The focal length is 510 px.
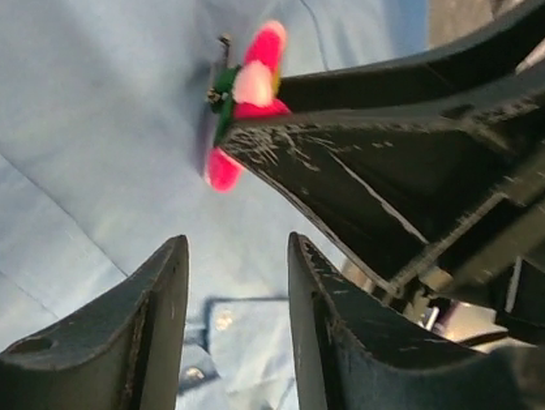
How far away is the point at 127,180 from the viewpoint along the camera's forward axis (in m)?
0.20

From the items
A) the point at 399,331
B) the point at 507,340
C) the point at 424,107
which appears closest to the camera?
the point at 399,331

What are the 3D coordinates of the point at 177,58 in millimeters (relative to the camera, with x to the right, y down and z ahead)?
(-40, -61, 208)

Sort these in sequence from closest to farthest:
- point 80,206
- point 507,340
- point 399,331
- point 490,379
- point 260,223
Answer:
point 490,379, point 399,331, point 80,206, point 260,223, point 507,340

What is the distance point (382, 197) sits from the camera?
0.18 m

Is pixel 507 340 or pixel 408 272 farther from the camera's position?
pixel 507 340

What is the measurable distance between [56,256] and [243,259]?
0.351ft

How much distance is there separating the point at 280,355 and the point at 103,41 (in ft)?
0.64

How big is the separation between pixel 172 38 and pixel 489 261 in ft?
0.48

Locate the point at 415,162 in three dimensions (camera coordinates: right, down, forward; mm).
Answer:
(47, -14, 171)

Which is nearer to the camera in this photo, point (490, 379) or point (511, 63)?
point (490, 379)

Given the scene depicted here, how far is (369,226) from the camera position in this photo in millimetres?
188

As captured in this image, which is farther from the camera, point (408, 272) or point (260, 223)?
point (260, 223)

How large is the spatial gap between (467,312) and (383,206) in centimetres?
39.9

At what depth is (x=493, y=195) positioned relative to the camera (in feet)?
0.52

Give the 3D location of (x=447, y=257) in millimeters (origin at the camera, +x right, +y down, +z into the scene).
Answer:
(62, 18, 184)

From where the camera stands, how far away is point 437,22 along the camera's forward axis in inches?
16.58

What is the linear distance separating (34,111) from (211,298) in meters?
0.13

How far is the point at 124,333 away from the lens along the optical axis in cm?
7.9

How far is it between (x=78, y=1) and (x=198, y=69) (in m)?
0.06

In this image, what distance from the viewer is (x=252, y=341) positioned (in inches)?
10.87

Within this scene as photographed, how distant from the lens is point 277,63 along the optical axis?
0.673ft

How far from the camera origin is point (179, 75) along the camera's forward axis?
0.21m
